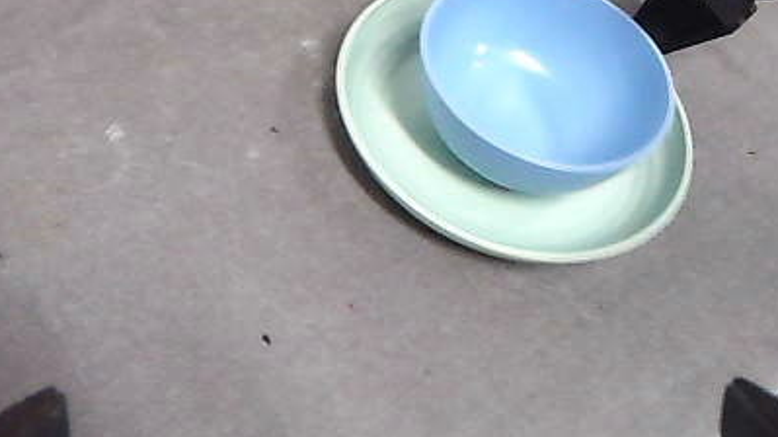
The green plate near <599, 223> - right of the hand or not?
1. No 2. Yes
2

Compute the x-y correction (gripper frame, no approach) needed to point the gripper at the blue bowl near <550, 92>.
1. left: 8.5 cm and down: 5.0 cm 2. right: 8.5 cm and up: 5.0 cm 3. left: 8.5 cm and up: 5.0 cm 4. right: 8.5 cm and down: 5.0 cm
4

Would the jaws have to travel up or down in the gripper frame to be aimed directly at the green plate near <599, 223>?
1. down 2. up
1

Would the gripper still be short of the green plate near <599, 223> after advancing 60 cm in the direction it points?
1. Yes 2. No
2

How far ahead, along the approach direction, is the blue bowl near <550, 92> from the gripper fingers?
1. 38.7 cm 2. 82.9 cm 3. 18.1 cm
1

